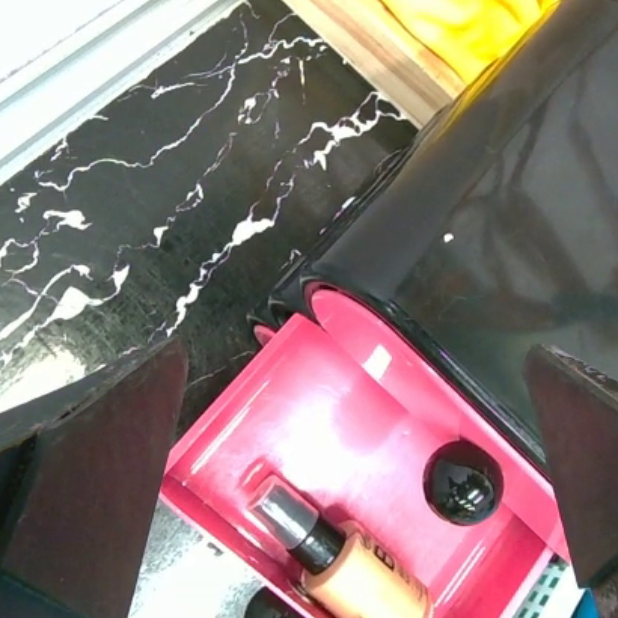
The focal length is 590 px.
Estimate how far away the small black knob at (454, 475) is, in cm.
20.6
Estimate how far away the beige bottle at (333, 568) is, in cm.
24.8
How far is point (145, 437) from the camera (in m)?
0.120
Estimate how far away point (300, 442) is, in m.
0.280
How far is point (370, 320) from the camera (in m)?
0.196
